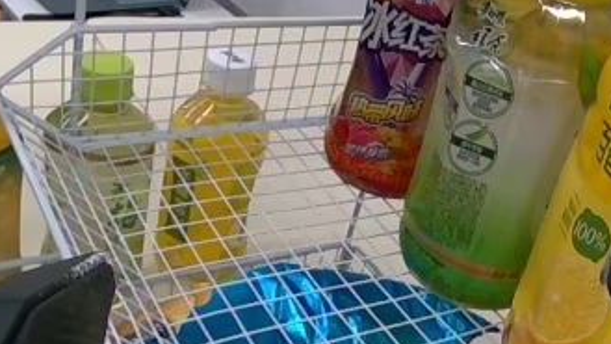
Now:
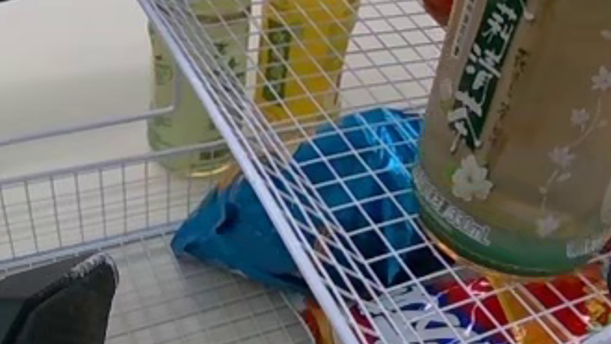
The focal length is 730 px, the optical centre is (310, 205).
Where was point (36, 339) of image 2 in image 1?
on the gripper
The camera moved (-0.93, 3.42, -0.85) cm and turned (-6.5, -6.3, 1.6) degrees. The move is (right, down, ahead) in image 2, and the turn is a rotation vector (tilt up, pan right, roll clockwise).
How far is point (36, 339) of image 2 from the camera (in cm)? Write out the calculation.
Match in image 1: it moves with the camera, so can't triangulate
Depth ~ 7.3 cm
